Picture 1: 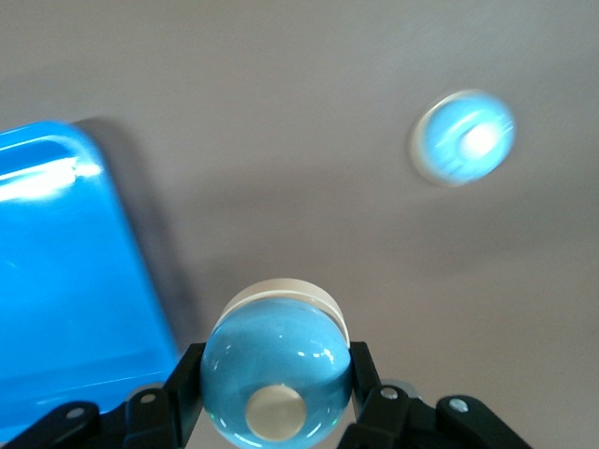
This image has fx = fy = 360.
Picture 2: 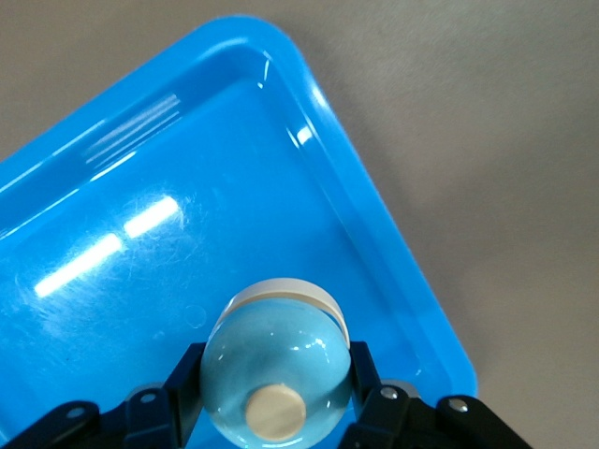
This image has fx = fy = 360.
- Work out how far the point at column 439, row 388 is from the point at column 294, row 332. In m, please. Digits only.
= 0.14
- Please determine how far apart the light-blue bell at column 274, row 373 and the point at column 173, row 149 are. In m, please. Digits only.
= 0.15
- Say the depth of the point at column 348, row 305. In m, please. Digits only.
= 0.23
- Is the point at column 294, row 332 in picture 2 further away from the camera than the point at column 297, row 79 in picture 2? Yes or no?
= No
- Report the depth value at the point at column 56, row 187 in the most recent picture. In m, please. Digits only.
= 0.21
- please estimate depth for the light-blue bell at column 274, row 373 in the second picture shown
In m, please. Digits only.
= 0.12
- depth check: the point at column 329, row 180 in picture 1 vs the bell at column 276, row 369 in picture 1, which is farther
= point at column 329, row 180 in picture 1
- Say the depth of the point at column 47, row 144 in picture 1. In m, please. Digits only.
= 0.27
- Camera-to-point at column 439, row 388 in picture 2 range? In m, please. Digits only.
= 0.21
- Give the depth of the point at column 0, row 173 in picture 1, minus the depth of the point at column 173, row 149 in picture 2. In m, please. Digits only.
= 0.09
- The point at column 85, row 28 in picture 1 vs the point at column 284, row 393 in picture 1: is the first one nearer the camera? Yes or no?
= No
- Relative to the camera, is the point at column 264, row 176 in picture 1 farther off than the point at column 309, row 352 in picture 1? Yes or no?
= Yes
